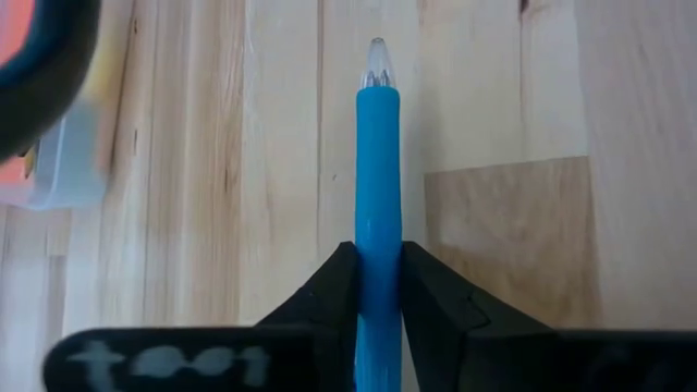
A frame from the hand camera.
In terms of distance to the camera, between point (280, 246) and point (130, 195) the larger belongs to point (130, 195).
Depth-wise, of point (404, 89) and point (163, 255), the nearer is point (404, 89).
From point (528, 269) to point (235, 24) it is 165 mm.
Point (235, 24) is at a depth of 170 mm.
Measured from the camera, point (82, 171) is 194 mm away.
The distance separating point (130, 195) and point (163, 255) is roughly 51 mm.
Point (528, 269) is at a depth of 97 mm.
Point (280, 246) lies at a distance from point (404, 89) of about 77 mm.
